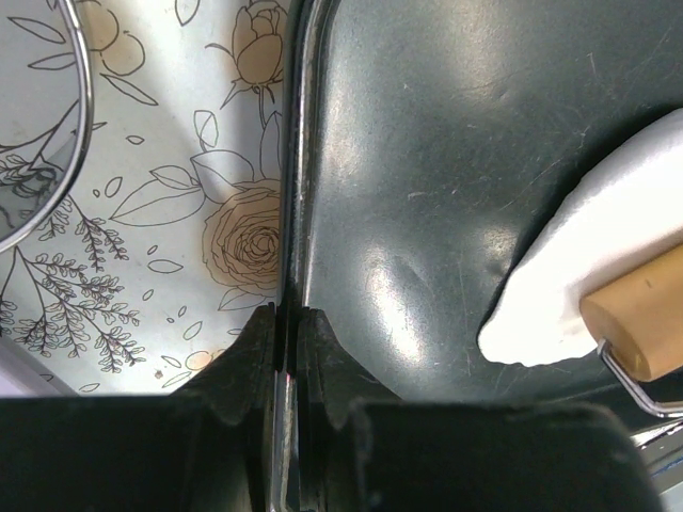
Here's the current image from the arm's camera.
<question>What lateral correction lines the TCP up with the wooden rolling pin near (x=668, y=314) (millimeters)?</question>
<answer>Best guess: 146 millimetres right.</answer>
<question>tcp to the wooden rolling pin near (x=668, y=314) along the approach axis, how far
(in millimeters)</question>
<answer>Roughly 16 millimetres ahead of the tips.</answer>
